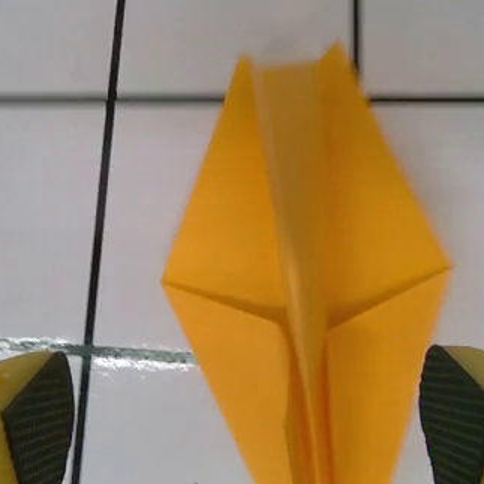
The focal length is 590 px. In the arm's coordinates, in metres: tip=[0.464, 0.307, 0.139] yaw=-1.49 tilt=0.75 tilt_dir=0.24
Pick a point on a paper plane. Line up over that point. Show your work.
Paper plane: pixel (301, 276)
Where the gripper would land: (292, 352)
Gap right in the image ≈ 0.004 m
Gap up in the image ≈ 0.025 m
Image right, in the arm's axes = (cos(yaw), sin(yaw)) = (cos(-1.49), sin(-1.49)) = (0.081, -0.997)
Image up, in the arm's axes = (-sin(yaw), cos(yaw)) = (0.997, 0.081)
Move = gap right * image right + gap up * image up = 0.004 * (0.081, -0.997) + 0.025 * (0.997, 0.081) = (0.025, -0.002) m
Goal = tip + move = (0.464, 0.307) + (0.025, -0.002) = (0.489, 0.305) m
Distance to move = sqrt(0.025^2 + (-0.002)^2) = 0.025 m
Lined up before moving (within 0.02 m)? 0.025 >= 0.02, so no
